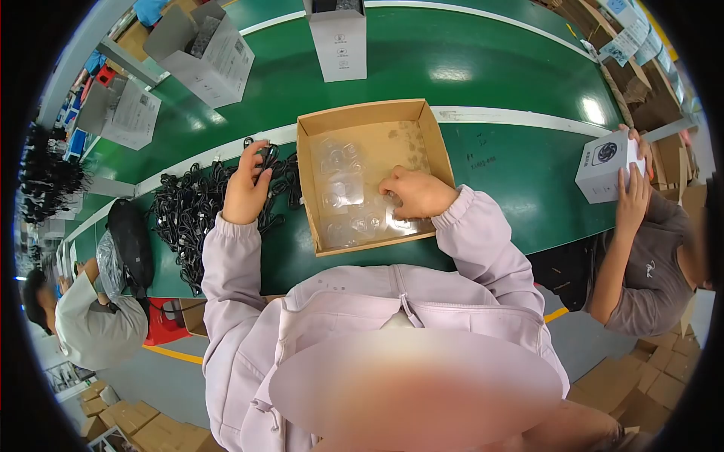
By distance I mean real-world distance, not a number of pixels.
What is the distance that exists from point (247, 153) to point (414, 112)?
0.320 metres

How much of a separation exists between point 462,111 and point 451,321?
43.2cm

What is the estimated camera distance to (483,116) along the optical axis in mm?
423

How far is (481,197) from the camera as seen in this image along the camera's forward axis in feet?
1.027

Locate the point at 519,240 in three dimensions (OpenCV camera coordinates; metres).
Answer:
(0.317, 0.021, 0.414)

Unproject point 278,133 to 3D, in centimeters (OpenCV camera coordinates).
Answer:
(-18.6, -19.7, 41.7)

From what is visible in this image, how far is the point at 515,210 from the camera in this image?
41.7 cm

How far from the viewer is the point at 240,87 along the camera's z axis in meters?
0.412

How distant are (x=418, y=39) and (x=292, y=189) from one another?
0.498 meters

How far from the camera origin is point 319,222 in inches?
16.33

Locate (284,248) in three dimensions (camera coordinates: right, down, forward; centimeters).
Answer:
(-16.4, 3.5, 42.4)

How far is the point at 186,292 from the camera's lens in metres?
0.407

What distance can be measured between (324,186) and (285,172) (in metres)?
0.084

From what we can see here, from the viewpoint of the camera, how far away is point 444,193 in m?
0.307

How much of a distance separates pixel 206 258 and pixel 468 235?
385 mm

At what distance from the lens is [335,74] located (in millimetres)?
398

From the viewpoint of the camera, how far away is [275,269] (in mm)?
426

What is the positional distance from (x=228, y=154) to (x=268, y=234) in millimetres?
208
